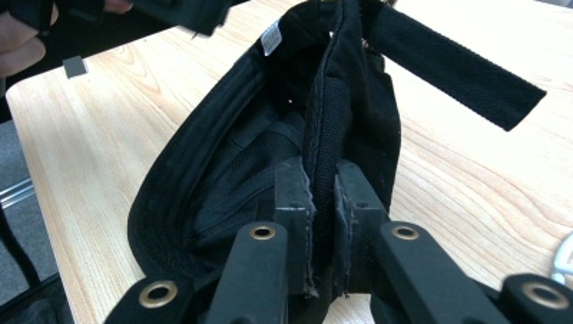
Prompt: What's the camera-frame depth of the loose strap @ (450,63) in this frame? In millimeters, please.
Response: The depth is 138 mm.

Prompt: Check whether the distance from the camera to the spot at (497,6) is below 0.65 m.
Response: yes

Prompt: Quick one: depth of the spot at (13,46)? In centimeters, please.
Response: Depth: 17.6 cm.

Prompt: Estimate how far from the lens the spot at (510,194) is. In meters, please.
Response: 0.205 m or so.

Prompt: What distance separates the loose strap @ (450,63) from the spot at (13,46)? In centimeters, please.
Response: Around 23.2 cm, point to point.

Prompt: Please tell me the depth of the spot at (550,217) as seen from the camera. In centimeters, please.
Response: Roughly 19.1 cm from the viewpoint.

